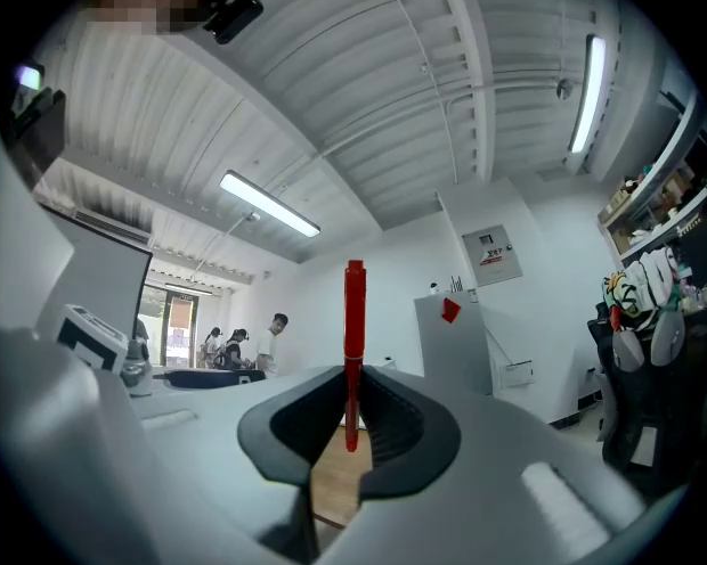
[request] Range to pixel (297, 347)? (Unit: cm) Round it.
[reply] around 266 centimeters
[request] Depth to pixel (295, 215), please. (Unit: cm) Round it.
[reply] around 164 centimeters
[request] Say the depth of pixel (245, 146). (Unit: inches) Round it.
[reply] around 46 inches
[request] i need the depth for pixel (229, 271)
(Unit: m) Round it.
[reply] around 3.54 meters
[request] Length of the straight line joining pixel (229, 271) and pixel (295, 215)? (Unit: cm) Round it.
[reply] around 302 centimeters
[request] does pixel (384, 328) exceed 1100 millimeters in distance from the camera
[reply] yes
